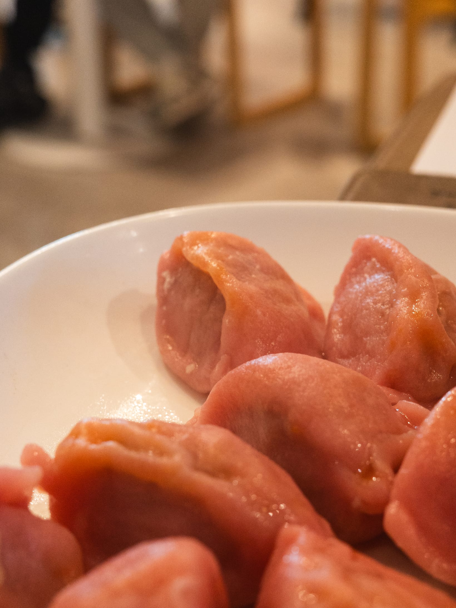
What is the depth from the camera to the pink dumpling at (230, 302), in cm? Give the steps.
Edges: (156, 319), (325, 319)
Physical size across the view ≈ 4.9 cm
Size in pixels = 325 − 156 = 169 px
Focal length ≈ 1000 px
Distance = focal length × physical size ÷ size in pixels = 1000 × 4.9 ÷ 169 = 29.0 cm
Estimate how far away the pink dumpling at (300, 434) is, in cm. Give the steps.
Edges: (209, 394), (381, 528)
Physical size across the view ≈ 5.1 cm
Size in pixels = √((381 − 209)² + (528 − 394)²) = 218 px
Distance = focal length × physical size ÷ size in pixels = 1000 × 5.1 ÷ 218 = 23.4 cm
